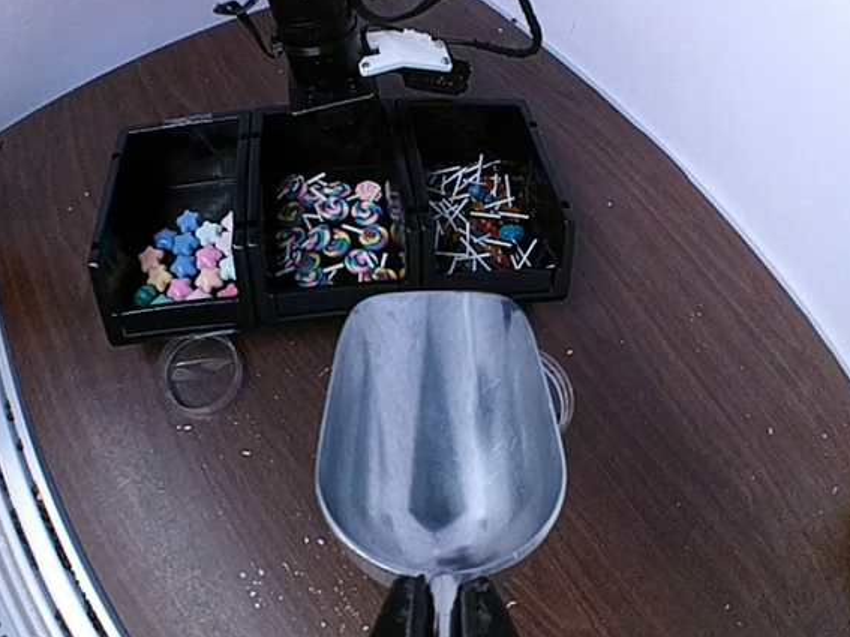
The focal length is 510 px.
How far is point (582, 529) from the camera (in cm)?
35.3
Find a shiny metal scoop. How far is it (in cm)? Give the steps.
Location: (439, 471)
Edges: (321, 436), (559, 436)
Size in the image = 559 - 321 = 238 px
Real size ≈ 5.6 cm
Distance from the camera = focal length * real size / size in the image = 510 * 5.6 / 238 = 12.0 cm
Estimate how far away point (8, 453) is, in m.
0.303
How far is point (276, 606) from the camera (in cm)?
30.0
